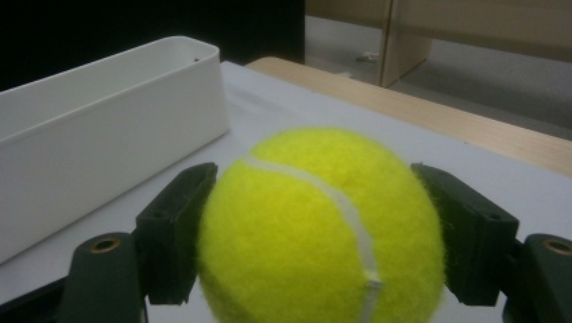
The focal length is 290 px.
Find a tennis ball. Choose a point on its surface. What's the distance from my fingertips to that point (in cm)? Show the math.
Where the fingertips would meet: pixel (308, 178), depth ~ 11.2 cm
Tennis ball: pixel (320, 242), depth ~ 6.1 cm
Forward = object depth - fingertip depth = 6.1 - 11.2 = -5.1 cm
Right of the fingertips ~ -0.2 cm
Down from the fingertips ~ 1.1 cm
Total distance = sqrt(forward**2 + right**2 + down**2) = sqrt((-5.1)**2 + (-0.2)**2 + 1.1**2) = 5.2 cm
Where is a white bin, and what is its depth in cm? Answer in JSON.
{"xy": [108, 120], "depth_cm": 23.8}
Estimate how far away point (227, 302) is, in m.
0.066
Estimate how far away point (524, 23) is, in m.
1.171
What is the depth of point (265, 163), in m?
0.073
